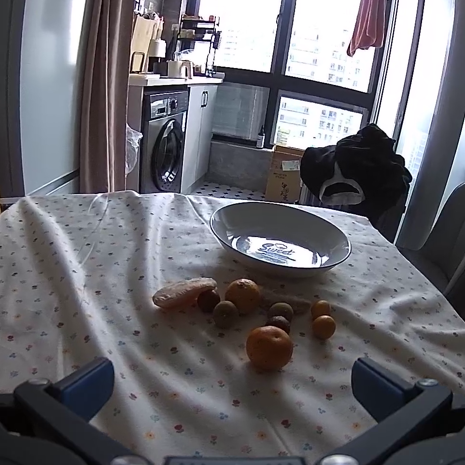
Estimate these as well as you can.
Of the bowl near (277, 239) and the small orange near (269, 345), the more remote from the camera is the bowl.
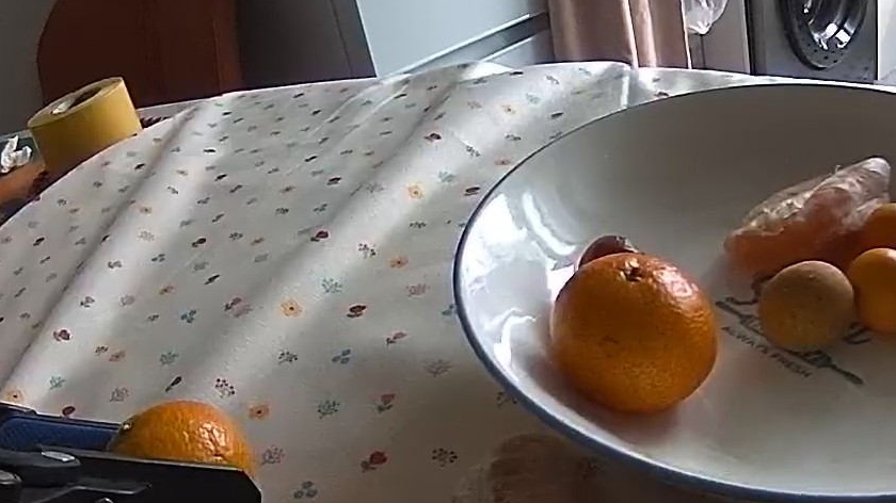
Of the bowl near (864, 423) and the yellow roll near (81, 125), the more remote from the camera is the yellow roll.
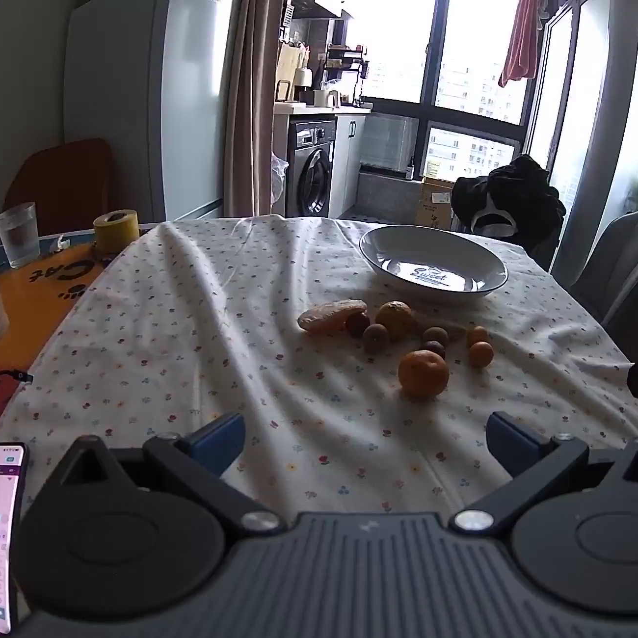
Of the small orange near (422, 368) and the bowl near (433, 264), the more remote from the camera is the bowl.
